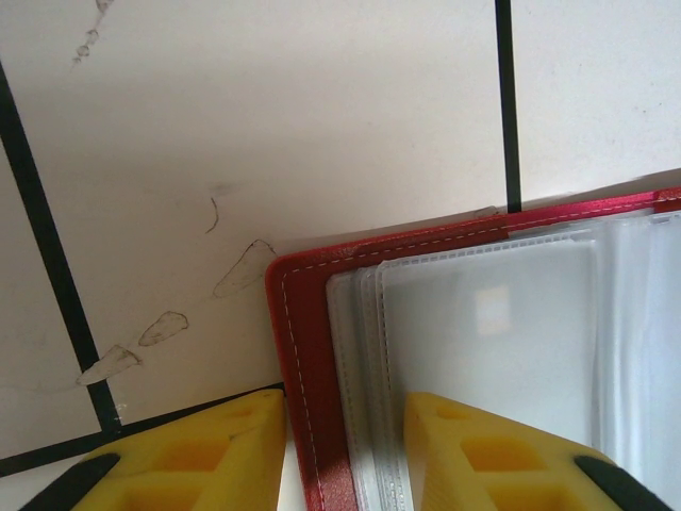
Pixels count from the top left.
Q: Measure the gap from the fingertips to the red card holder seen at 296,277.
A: About 1.3 inches straight-line.
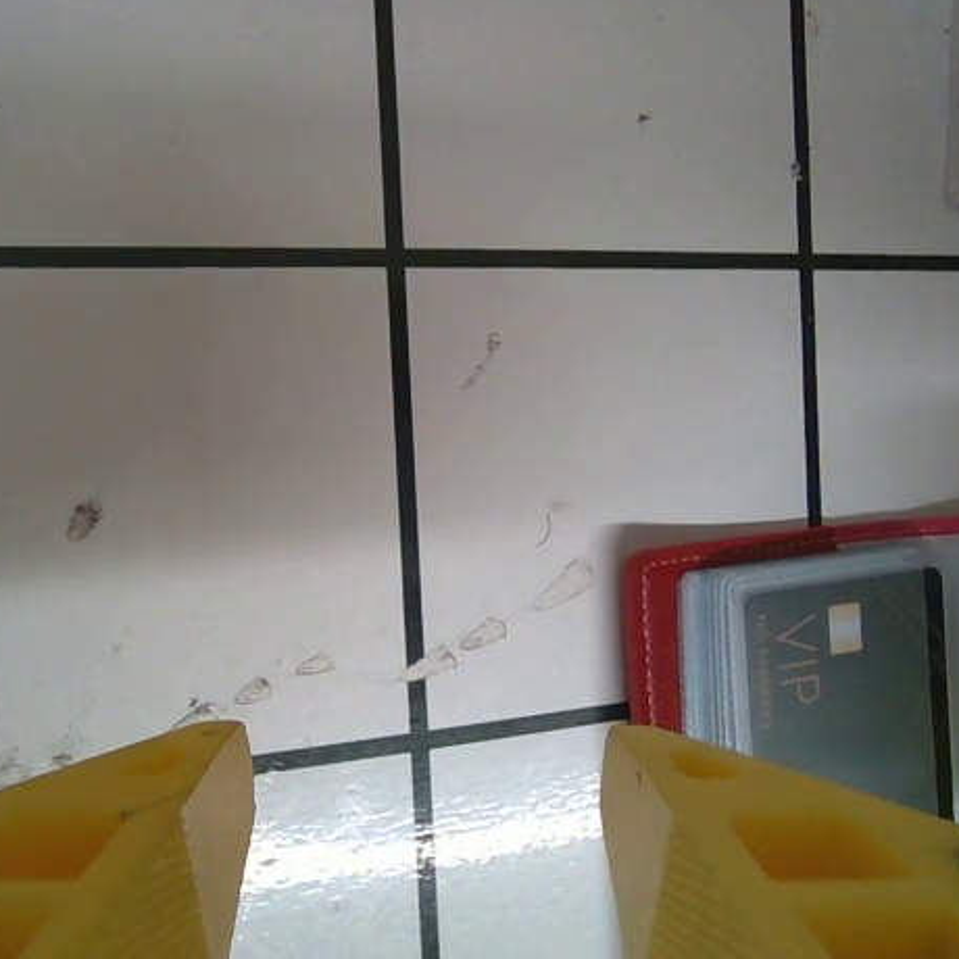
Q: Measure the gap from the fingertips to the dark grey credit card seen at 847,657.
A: About 5.2 inches straight-line.
